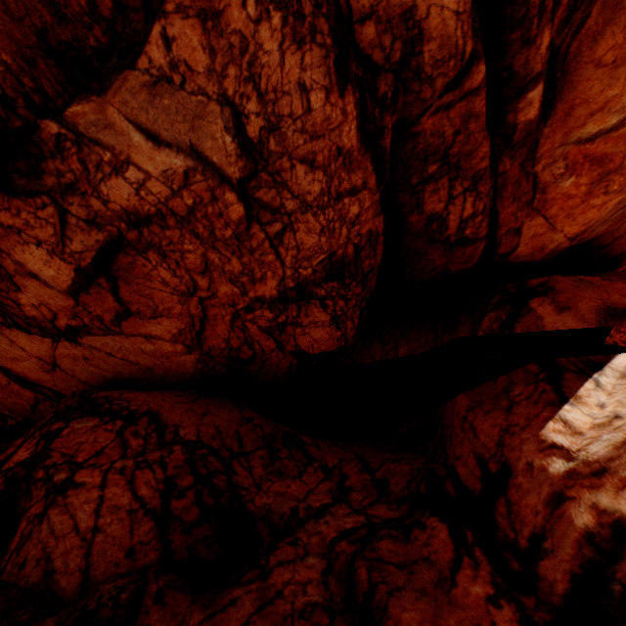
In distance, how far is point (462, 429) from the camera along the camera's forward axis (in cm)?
480

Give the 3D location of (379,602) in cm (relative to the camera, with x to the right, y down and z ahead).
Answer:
(79, 345, 374)

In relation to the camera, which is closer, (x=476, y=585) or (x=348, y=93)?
(x=476, y=585)

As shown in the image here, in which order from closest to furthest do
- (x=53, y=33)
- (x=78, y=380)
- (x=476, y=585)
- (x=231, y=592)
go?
(x=476, y=585) < (x=231, y=592) < (x=53, y=33) < (x=78, y=380)

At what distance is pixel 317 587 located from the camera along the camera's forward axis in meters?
3.97

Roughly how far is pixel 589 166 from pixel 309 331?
251 inches

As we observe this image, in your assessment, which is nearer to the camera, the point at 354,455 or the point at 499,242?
the point at 354,455

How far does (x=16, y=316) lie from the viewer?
7.68 metres

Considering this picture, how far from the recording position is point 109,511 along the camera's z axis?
16.0ft

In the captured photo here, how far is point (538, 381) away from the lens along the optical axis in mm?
4449

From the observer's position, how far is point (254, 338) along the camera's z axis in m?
7.68

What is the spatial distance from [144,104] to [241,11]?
217 centimetres

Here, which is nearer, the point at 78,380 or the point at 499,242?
the point at 499,242

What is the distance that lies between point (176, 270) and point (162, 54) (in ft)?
11.9

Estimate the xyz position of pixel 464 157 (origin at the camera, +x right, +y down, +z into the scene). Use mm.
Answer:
(2755, -2827, 5707)

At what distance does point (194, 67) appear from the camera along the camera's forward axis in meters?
5.16

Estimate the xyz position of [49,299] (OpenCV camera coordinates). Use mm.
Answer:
(-6020, -302, 7148)

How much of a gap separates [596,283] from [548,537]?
504 cm

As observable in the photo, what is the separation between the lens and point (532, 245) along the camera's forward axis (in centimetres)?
684

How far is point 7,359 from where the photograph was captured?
913 cm

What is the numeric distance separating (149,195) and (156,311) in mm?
2654

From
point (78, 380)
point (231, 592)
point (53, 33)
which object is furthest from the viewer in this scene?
point (78, 380)

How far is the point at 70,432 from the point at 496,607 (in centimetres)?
729
